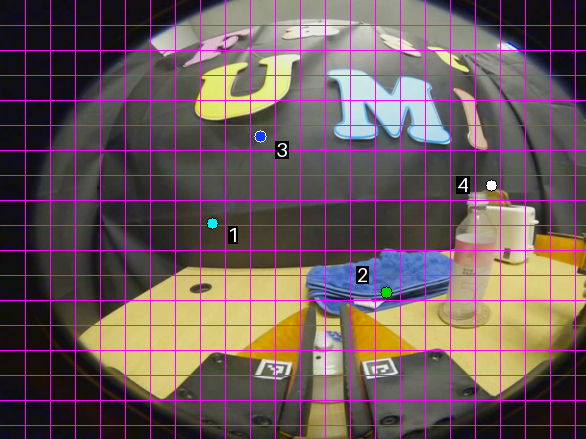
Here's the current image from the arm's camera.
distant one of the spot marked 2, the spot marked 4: the spot marked 4
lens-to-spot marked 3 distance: 0.49 m
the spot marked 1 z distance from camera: 0.53 m
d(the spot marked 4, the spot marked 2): 0.65 m
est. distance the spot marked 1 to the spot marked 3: 0.30 m
